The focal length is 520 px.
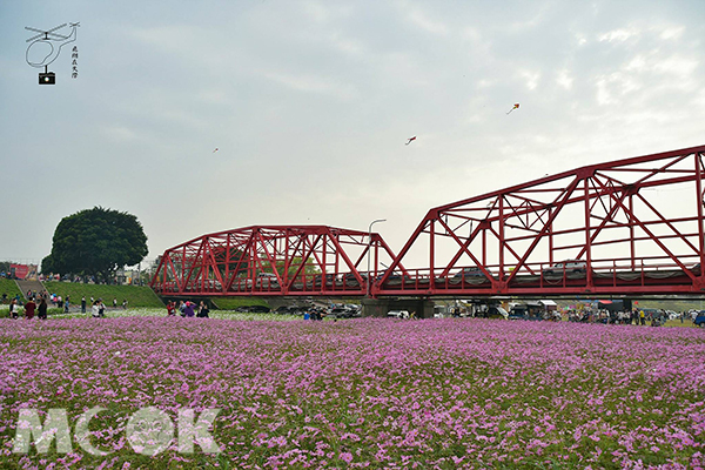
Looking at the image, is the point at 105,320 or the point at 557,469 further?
the point at 105,320

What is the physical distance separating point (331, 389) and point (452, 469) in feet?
14.7

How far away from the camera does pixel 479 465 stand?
24.2ft

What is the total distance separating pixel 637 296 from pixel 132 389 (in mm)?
27983

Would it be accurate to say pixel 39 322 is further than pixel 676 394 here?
Yes

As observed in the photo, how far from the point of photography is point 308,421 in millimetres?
8789

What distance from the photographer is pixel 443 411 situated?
9.62 meters

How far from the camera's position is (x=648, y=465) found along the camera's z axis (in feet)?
23.5

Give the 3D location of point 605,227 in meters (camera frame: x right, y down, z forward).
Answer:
(15.49, -0.47, 32.09)

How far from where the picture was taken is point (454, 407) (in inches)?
379

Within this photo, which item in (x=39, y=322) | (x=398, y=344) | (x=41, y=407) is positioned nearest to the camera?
(x=41, y=407)

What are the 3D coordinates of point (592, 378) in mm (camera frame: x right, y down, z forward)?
(5963, 3572, 13016)

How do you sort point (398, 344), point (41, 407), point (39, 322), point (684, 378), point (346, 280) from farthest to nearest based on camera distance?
1. point (346, 280)
2. point (39, 322)
3. point (398, 344)
4. point (684, 378)
5. point (41, 407)

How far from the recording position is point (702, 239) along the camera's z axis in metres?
26.5

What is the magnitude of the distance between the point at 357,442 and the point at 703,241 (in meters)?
25.5

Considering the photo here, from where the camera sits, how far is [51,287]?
240ft

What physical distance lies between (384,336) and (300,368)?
8518mm

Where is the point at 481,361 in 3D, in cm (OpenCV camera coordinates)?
(370, 363, 1509)

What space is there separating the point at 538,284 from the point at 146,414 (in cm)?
2843

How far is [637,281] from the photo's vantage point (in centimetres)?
2831

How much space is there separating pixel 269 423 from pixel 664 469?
5.80 meters

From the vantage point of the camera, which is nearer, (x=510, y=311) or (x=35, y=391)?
(x=35, y=391)

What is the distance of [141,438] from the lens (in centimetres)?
830
